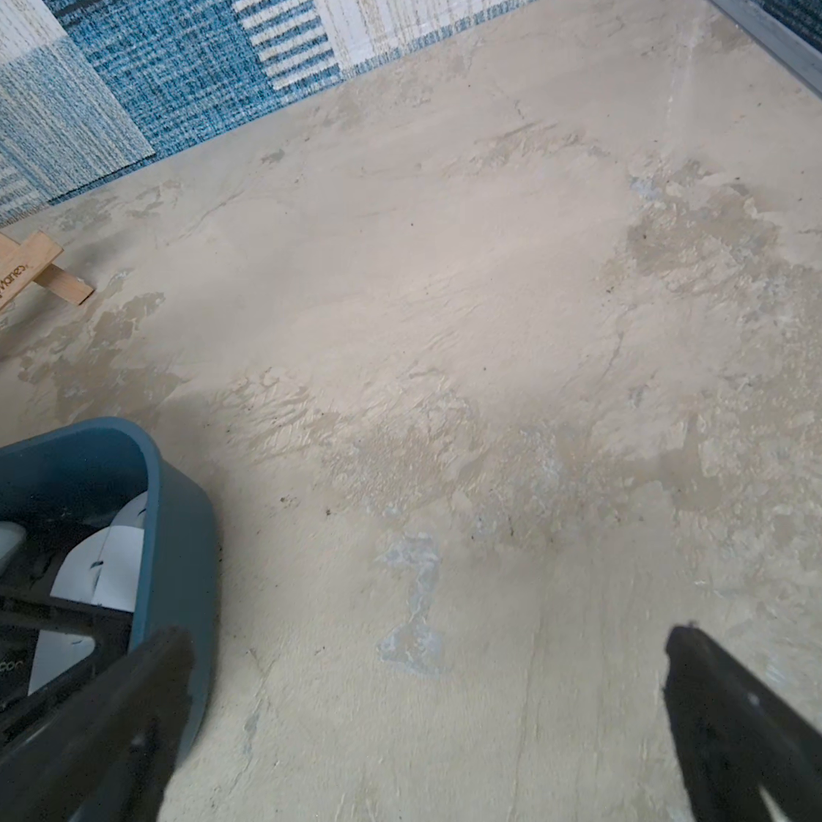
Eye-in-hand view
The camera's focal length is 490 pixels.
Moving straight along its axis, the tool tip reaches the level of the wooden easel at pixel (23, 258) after 29.4 cm.
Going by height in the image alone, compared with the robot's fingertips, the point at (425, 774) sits lower.
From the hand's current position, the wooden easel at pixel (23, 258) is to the left.
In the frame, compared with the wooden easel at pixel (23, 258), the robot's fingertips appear lower.
